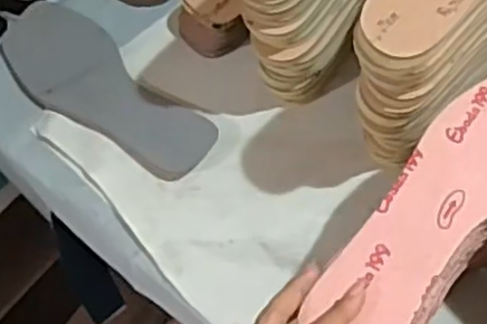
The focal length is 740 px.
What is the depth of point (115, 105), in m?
0.660
